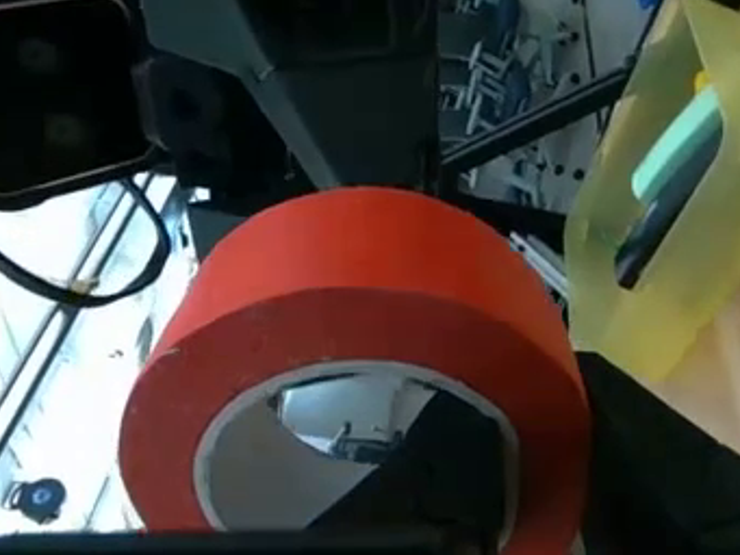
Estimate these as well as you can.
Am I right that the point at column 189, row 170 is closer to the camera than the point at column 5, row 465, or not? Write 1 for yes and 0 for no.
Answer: 1
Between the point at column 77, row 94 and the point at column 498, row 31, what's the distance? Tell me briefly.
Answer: It's about 495.9 centimeters.
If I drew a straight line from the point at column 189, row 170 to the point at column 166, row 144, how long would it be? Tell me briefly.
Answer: They're about 0.8 centimeters apart.
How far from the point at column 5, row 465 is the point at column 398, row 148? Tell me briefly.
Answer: They're about 386.3 centimeters apart.
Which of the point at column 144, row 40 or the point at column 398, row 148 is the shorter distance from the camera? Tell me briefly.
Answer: Going with the point at column 398, row 148.
